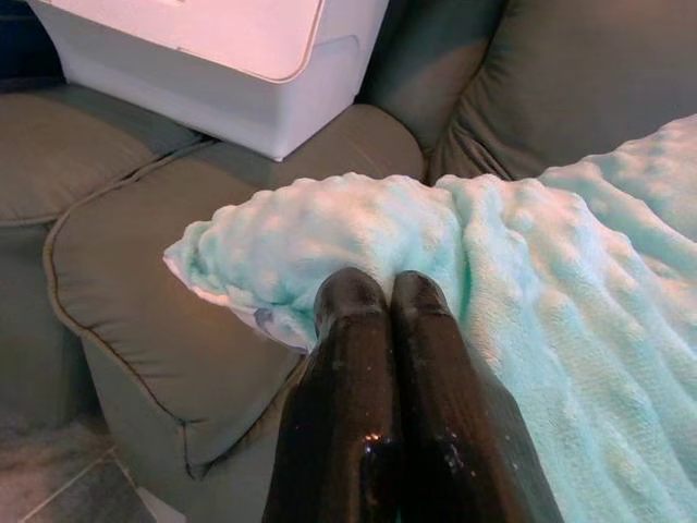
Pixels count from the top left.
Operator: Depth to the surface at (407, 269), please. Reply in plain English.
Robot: Estimated at 11.0 centimetres.
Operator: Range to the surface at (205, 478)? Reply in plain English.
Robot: Estimated at 44.0 centimetres.
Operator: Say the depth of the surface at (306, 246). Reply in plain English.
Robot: 11.8 centimetres or so.
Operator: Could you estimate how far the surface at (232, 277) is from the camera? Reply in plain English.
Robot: 14.3 centimetres from the camera.
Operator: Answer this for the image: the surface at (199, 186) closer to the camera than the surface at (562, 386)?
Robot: no
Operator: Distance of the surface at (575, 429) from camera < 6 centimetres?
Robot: no
